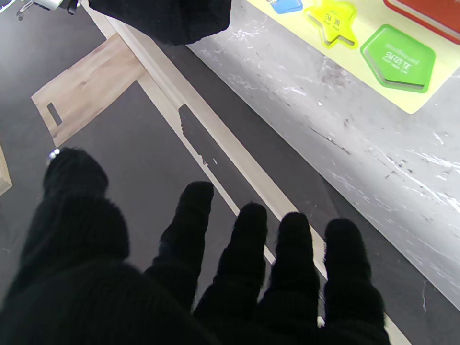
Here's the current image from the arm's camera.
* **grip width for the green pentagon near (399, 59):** 4.6 centimeters.
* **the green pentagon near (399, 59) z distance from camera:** 16.2 centimeters.
